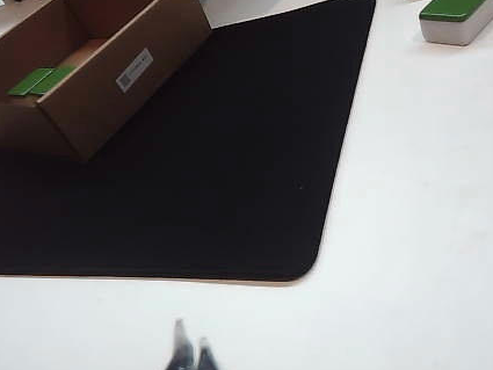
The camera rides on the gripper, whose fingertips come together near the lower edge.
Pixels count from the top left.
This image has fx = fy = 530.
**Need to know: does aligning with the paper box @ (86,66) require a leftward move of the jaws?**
Yes.

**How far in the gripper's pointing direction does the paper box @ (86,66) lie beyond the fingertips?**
Roughly 12.1 in.

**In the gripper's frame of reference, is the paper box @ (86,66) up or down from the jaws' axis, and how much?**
Down: 2.8 in.

